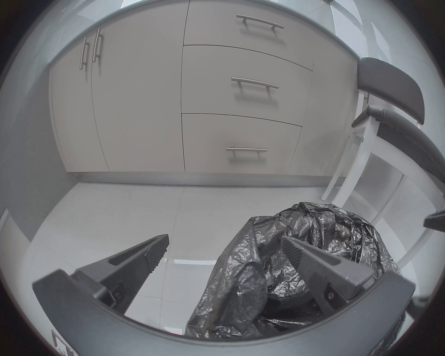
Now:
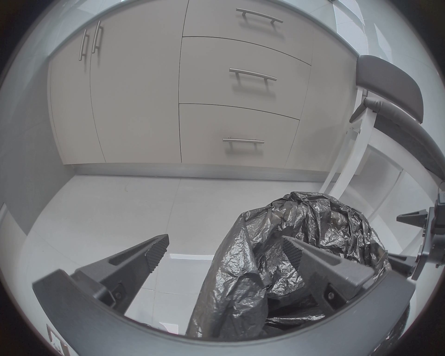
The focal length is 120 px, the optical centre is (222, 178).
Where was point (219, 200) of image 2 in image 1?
[223, 208]
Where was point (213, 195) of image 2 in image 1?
[217, 203]
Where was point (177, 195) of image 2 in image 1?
[181, 203]
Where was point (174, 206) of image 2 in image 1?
[178, 215]
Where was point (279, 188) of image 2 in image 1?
[283, 193]
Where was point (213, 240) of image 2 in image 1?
[218, 249]
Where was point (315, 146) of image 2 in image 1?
[318, 152]
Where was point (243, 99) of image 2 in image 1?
[245, 107]
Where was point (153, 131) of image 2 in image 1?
[156, 141]
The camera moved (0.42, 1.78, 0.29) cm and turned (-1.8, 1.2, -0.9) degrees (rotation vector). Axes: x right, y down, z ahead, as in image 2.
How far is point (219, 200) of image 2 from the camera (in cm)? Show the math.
Same point in image 1: (223, 208)
Lens distortion: small
Without the rotation = (223, 208) rotated by (1.8, -1.2, 0.9) degrees = (220, 204)
Shift in y = 204 − 200 = 4 px, too small to triangulate
Depth ≈ 46.9 cm
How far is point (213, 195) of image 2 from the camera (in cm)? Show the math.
Same point in image 1: (217, 203)
Lens distortion: small
Without the rotation = (217, 203) rotated by (1.8, -1.2, 0.9) degrees = (214, 199)
Shift in y = 199 − 195 = 4 px, too small to triangulate
Depth ≈ 49.1 cm
